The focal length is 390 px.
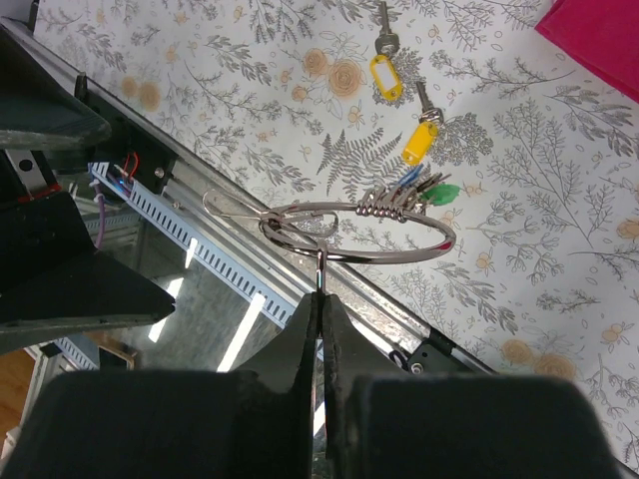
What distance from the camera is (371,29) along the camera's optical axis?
41.0cm

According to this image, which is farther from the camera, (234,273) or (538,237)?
(234,273)

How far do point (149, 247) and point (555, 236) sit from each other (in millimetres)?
549

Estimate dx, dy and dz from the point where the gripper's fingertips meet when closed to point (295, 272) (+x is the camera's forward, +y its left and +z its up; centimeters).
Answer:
(36.2, 3.6, -1.9)

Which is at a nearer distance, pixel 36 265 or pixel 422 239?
pixel 36 265

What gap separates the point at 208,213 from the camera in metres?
0.55

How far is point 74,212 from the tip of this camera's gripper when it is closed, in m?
0.15

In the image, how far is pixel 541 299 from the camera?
40.2 cm

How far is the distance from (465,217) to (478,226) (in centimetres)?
1.6

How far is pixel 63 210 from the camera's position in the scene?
0.675 ft

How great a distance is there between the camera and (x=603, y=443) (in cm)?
3.1

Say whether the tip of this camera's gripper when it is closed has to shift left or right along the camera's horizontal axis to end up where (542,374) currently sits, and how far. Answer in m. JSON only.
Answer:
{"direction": "right", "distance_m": 0.020}

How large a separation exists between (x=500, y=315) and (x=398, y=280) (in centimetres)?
11.6

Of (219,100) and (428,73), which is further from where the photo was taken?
(219,100)

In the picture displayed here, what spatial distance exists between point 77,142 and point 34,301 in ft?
0.34

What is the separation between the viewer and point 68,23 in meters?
0.57

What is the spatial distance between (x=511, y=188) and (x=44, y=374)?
886mm

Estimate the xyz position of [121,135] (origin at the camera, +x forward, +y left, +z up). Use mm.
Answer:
(544, 283, 153)

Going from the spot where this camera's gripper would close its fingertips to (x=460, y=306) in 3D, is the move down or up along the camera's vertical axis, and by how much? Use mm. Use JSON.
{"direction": "down", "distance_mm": 52}

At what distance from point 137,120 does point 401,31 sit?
0.39 meters

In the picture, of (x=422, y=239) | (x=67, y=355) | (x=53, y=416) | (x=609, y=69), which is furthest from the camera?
(x=67, y=355)

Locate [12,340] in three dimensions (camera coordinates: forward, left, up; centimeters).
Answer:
(18.3, 14.7, -4.6)

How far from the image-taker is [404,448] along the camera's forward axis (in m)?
0.03

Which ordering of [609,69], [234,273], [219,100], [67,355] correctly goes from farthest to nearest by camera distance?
[67,355] → [234,273] → [219,100] → [609,69]

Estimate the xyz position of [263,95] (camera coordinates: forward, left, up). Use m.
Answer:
(0.476, 0.073, 0.182)

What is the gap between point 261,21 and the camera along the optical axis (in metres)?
0.46

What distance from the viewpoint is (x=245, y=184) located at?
0.51 m
